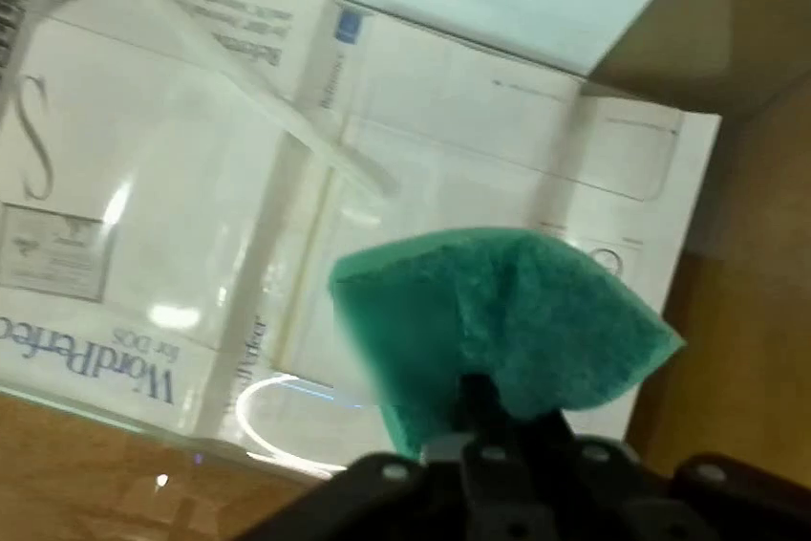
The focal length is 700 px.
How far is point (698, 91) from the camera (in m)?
0.367
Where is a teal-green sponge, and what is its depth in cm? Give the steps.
Pixel: (484, 299)
Edge pixels: (365, 360), (626, 287)
Apparent size = √((626 - 365)² + (360 - 287)²) = 271 px
Physical size ≈ 5.9 cm
Distance = focal length · physical size / apparent size = 700 · 5.9 / 271 = 15.2 cm
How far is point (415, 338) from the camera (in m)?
0.156
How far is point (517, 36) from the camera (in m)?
0.355
